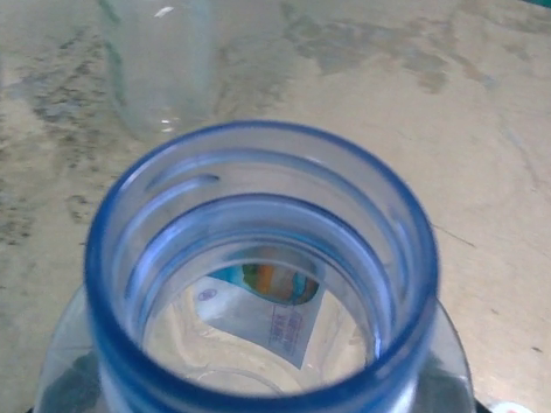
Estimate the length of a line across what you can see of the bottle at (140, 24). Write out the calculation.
Actual size ≈ 6.2 cm
Opposite edges: (102, 28), (211, 18)
Size in the image = sqrt((211 - 102)^2 + (28 - 18)^2) = 109 px
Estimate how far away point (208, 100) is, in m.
0.319
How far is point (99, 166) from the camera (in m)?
0.284
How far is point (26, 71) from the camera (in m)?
0.336
